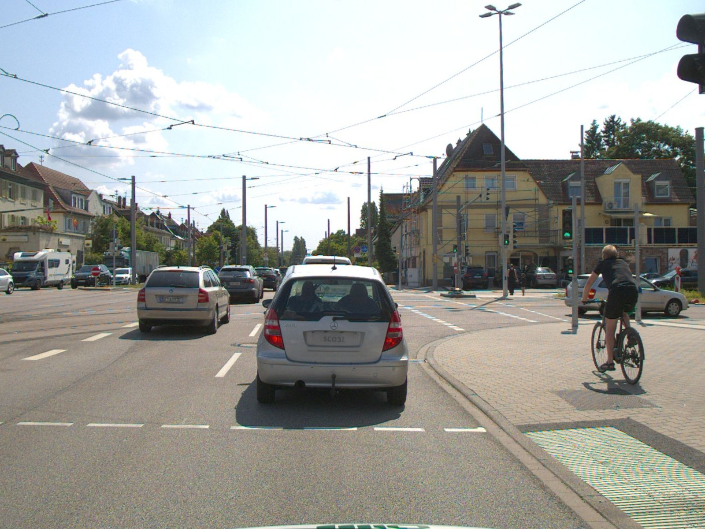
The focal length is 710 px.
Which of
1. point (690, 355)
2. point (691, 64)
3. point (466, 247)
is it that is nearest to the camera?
point (691, 64)

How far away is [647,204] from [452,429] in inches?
2212

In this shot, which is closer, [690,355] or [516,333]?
[690,355]

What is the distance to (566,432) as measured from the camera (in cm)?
698

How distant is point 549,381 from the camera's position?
969 cm

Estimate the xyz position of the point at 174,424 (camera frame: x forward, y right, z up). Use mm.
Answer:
(7060, -1771, -1516)

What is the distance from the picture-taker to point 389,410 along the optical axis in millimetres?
7887

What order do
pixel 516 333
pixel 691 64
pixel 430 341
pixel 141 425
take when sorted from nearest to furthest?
pixel 691 64, pixel 141 425, pixel 430 341, pixel 516 333

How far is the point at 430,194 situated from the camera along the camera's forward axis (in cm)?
6142

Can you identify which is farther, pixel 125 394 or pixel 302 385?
pixel 125 394

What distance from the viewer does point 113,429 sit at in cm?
673

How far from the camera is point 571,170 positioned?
60052 mm

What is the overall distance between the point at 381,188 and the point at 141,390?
233ft

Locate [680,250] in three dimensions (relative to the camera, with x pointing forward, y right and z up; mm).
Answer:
(52917, 24135, 1020)

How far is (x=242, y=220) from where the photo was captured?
5912cm

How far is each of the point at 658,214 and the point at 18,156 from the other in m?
60.9

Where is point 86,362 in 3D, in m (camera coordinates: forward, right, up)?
(11.15, -4.21, -1.48)

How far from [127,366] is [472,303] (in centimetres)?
2110

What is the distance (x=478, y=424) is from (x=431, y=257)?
165ft

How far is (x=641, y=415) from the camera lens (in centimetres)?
744

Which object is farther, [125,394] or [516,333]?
[516,333]

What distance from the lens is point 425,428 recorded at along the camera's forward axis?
7.23m

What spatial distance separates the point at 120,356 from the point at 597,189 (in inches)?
2065
